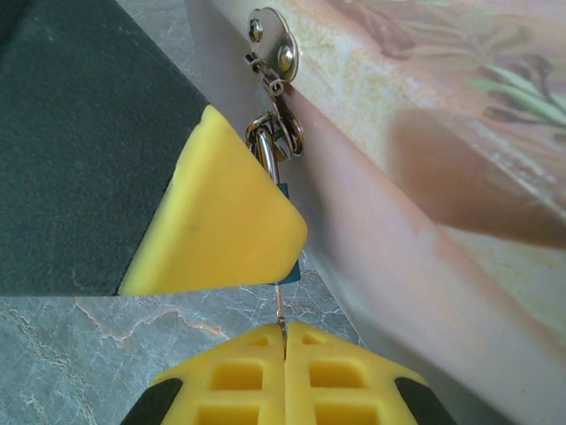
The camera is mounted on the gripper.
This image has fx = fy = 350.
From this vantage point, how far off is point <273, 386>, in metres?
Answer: 0.062
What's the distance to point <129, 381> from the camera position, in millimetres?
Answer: 210
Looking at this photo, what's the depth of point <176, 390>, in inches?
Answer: 2.4
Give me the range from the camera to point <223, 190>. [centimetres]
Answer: 6.5
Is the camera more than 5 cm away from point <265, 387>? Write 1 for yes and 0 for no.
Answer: 1
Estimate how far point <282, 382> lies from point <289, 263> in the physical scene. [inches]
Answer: 1.1
